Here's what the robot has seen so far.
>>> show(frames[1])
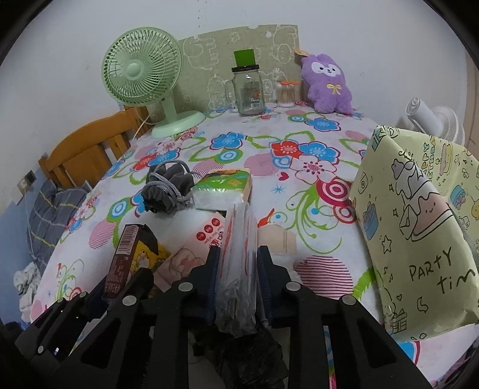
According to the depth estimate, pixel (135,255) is 0.123 m from the camera.
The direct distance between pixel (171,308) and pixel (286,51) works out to 0.659 m.
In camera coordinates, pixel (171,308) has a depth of 0.064 m.
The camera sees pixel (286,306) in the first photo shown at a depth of 0.070 m.
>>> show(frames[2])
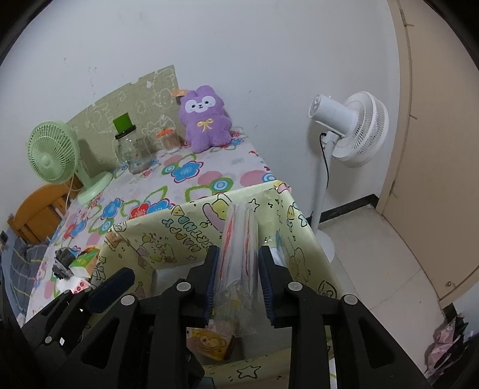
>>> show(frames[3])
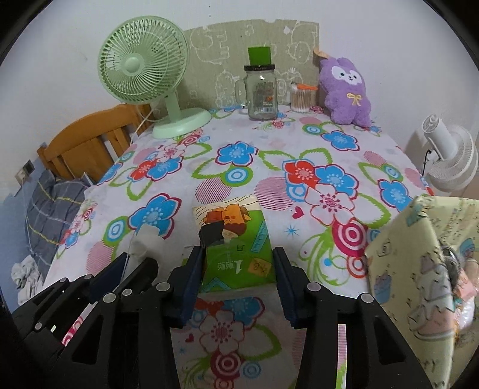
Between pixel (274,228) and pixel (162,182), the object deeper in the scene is pixel (162,182).
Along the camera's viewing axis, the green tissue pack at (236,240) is 0.117 m out.
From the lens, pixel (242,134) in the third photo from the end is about 0.364 m away.
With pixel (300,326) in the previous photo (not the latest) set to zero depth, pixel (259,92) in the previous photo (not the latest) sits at 0.502 m.
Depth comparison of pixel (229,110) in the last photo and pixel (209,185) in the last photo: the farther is pixel (229,110) in the last photo.
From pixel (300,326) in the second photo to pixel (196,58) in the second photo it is 0.662 m.
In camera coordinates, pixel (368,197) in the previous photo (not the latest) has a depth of 1.067 m.
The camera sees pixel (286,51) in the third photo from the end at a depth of 0.414 m.
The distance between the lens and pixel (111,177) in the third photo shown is 0.339 m.
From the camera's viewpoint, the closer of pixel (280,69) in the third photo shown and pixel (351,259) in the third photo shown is pixel (351,259) in the third photo shown.
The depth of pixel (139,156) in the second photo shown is 0.475 m.
